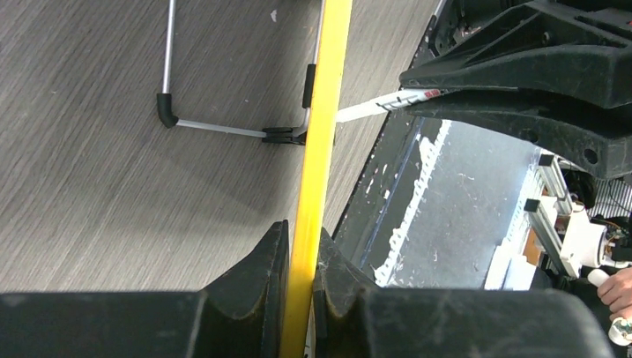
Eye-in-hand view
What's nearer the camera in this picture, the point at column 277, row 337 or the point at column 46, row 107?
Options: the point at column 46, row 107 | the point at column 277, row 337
the point at column 277, row 337

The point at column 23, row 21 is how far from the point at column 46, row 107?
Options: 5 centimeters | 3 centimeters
5 centimeters

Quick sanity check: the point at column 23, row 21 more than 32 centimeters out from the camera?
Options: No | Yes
No

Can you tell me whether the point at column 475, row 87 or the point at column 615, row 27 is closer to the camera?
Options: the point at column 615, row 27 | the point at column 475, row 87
the point at column 615, row 27

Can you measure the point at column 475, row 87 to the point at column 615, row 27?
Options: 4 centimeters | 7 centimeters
7 centimeters

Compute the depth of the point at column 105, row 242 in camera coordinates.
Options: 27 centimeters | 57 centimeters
27 centimeters

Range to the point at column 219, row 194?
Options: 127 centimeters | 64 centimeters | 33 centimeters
33 centimeters

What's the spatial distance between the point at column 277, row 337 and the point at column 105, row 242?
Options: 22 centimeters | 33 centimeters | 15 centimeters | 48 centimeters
22 centimeters

